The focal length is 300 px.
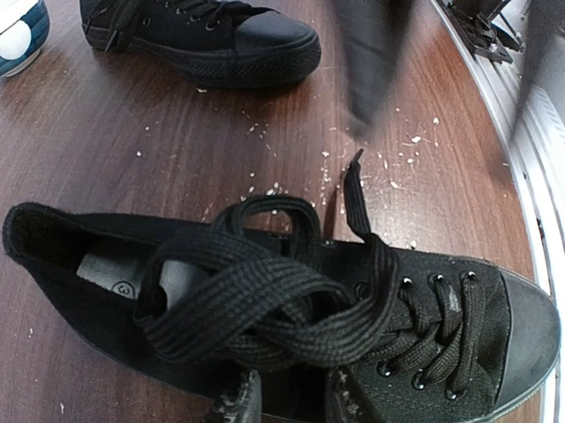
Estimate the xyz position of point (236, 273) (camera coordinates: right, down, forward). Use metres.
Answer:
(-0.013, 0.012, 0.068)

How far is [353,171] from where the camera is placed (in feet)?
0.566

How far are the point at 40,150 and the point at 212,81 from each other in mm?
146

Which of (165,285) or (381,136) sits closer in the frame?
(165,285)

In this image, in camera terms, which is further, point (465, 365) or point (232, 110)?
point (232, 110)

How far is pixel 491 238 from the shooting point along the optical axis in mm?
167

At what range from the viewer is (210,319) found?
65 mm

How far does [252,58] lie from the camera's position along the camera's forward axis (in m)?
0.171

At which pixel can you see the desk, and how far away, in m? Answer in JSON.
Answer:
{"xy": [133, 140], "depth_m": 0.176}

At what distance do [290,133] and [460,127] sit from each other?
0.462ft

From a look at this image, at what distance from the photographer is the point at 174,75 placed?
20.5 cm

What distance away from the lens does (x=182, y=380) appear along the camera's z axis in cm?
9.4

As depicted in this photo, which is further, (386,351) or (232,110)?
(232,110)

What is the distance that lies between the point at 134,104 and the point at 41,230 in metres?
0.142

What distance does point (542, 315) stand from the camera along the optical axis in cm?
9.9

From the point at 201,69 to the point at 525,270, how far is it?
0.265 metres

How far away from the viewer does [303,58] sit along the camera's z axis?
17.8cm

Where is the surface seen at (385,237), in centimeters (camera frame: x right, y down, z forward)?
(5.3, 1.0, 16.1)

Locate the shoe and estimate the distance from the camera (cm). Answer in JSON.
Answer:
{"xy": [291, 352], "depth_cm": 7.4}
